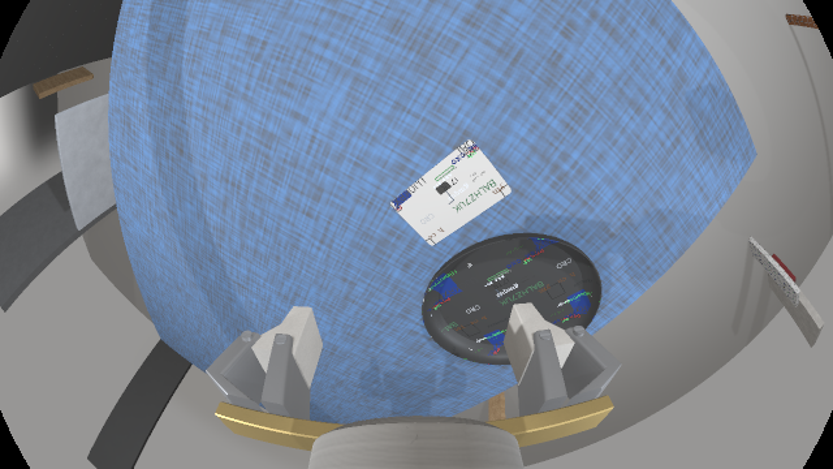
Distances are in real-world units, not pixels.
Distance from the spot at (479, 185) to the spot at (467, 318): 14.8 cm
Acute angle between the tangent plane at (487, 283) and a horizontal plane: 0 deg
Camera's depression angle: 57 deg
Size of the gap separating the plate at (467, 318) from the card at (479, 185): 1.8 cm
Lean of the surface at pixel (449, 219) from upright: 90 deg
